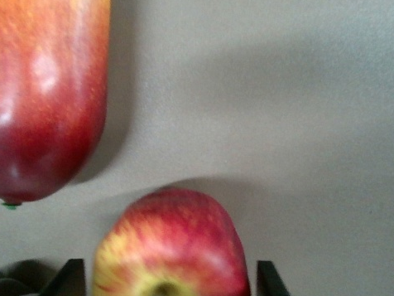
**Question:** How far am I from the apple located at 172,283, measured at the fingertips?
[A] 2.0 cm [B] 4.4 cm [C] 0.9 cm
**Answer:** B

